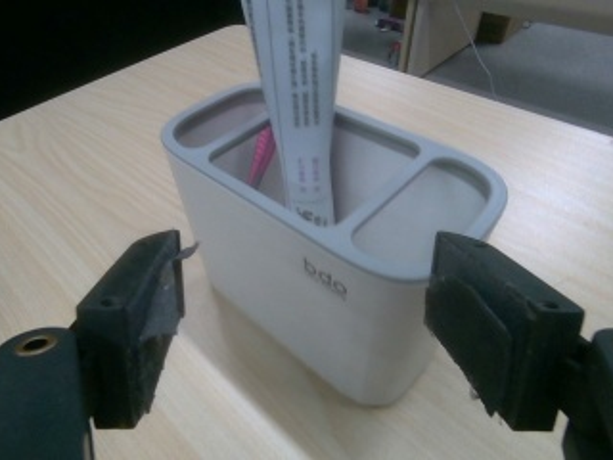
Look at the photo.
The estimated depth of the tube at <299, 106> from the camera is 17.8 cm.
The segment joining the tube at <299, 106> and the white holder at <313, 288> has a length of 7.7 cm.
The white holder at <313, 288> lies at roughly 16.8 cm from the camera.
Relative to the camera, pixel <196, 420> is deeper than pixel <579, 409> by 14.5 cm.
Between pixel <391, 50> and pixel <610, 263>, the more distant from the lens is pixel <391, 50>.
